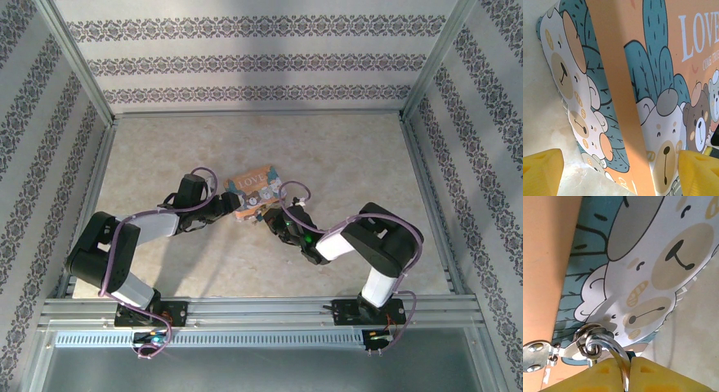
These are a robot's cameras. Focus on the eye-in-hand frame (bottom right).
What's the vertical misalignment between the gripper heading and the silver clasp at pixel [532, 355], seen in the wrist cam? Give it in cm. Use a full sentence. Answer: In the wrist camera image, the vertical offset of the silver clasp at pixel [532, 355] from the gripper's pointing line is 1.9 centimeters up.
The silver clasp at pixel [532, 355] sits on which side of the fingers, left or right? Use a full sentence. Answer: Relative to the end effector, the silver clasp at pixel [532, 355] falls on the left.
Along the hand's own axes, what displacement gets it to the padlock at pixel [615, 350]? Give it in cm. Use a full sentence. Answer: The gripper-frame move from the fingertips to the padlock at pixel [615, 350] is 0.3 centimeters left, 1.0 centimeters up and 0.0 centimeters forward.
